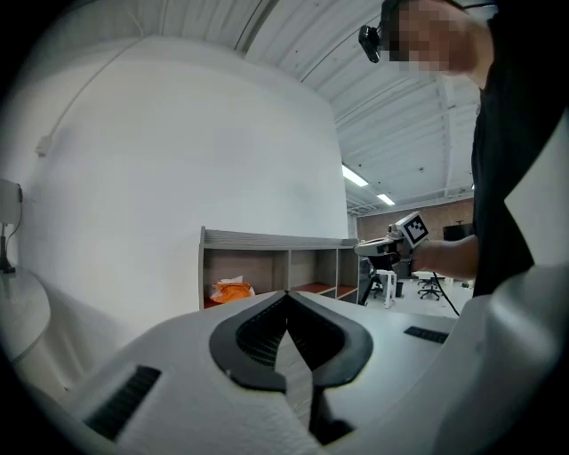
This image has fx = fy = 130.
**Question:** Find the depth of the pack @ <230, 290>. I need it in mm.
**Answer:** 436 mm

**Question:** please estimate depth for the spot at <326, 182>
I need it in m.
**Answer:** 0.914 m

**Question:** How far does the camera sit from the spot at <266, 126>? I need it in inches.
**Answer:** 26.9 in

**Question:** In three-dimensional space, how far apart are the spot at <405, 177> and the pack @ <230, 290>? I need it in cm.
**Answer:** 427.5 cm

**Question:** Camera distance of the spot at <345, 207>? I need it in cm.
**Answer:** 101.4 cm

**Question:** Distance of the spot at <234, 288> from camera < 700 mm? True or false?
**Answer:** True

